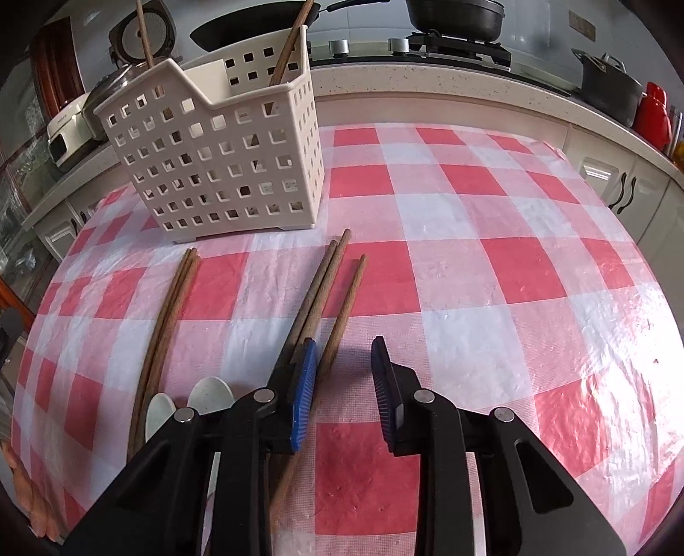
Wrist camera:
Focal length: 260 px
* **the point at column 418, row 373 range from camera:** 122 mm
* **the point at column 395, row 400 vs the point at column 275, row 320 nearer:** the point at column 395, row 400
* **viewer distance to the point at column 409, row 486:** 89 mm
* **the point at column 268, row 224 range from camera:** 191 mm
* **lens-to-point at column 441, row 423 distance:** 63 mm
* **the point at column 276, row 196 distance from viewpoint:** 169 mm
